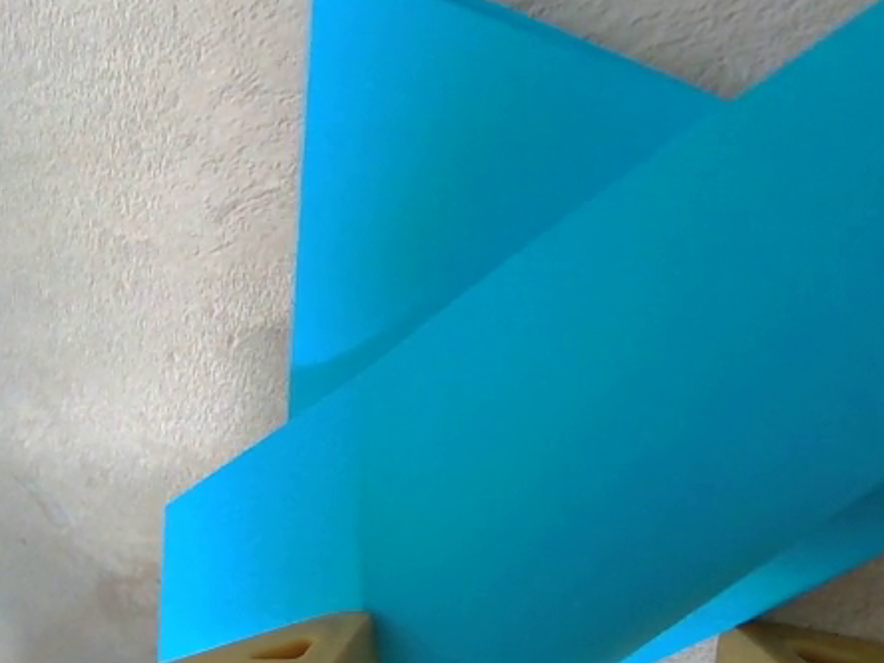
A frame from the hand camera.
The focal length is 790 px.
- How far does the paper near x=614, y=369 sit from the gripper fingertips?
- Around 0.043 metres to the paper near x=614, y=369.
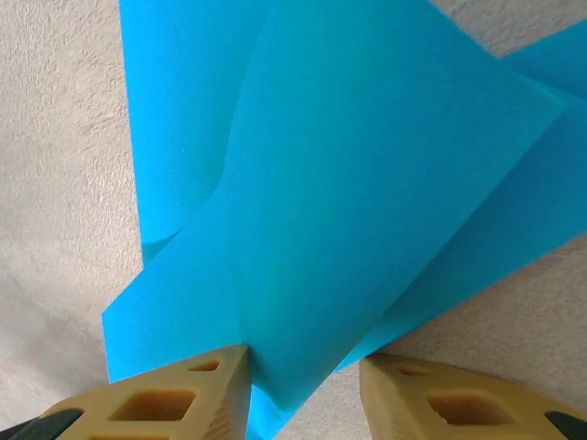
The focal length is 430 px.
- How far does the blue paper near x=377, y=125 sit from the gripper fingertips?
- Around 0.060 metres to the blue paper near x=377, y=125.
